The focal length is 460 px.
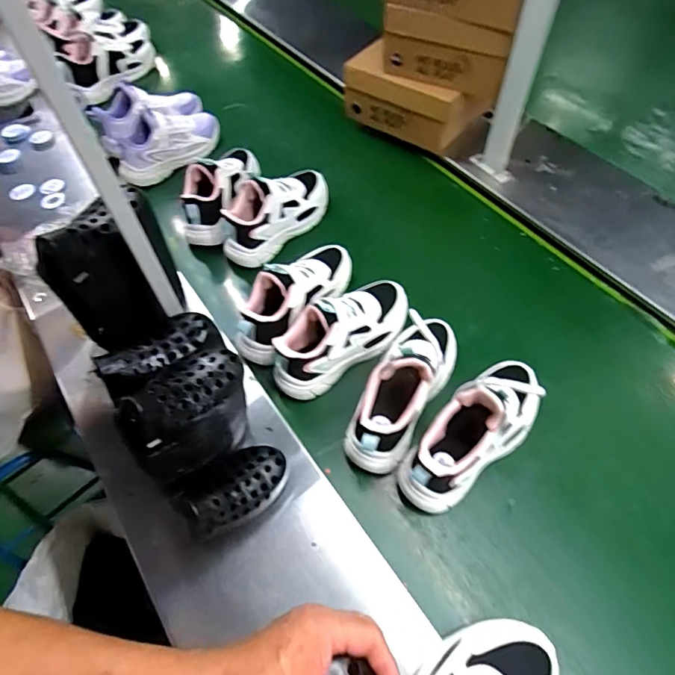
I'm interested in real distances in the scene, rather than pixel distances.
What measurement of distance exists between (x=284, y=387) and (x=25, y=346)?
1.699 feet

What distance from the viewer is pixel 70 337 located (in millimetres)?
706

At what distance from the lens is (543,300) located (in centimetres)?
75.9

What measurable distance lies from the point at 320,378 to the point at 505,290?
0.356 metres

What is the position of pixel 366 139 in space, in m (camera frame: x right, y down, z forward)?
(0.065, -0.437, 1.021)

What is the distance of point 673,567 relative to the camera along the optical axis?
53.3cm

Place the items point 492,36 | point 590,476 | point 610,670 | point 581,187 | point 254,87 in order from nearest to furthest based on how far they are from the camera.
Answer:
point 610,670, point 590,476, point 492,36, point 581,187, point 254,87

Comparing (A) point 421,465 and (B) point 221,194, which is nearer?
(A) point 421,465

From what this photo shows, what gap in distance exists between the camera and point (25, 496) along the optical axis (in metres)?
1.350

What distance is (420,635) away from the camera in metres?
0.488

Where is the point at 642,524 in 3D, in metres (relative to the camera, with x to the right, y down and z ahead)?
(0.368, 0.225, 0.558)

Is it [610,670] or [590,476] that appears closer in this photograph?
[610,670]

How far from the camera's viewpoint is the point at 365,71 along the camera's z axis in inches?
35.77

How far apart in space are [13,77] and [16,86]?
20 millimetres

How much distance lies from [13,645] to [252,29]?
4.679 feet

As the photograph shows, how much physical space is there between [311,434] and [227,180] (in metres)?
0.490

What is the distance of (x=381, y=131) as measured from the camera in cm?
98.0

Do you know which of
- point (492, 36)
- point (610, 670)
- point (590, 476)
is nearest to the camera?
point (610, 670)

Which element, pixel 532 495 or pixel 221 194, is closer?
pixel 532 495

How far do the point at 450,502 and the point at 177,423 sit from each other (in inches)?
13.29

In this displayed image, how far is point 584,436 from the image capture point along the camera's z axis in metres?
0.620

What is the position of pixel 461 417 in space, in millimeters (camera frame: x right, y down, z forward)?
(153, 98, 570)

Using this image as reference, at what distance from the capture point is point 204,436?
0.514m
